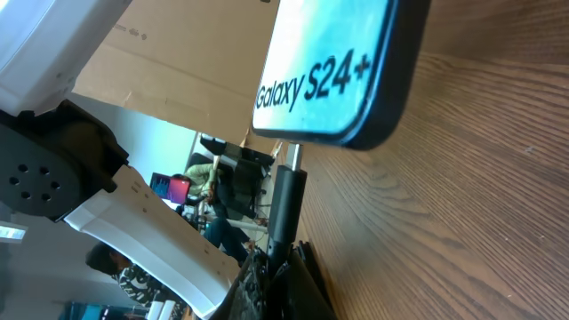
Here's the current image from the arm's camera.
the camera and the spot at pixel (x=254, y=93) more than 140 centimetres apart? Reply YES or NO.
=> NO.
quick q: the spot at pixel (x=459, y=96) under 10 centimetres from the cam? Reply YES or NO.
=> NO.
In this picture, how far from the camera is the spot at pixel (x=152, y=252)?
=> 29 centimetres.
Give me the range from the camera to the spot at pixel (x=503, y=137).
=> 25 centimetres.
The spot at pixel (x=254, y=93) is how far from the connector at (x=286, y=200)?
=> 76 centimetres.
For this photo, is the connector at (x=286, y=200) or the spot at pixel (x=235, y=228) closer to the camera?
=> The connector at (x=286, y=200).
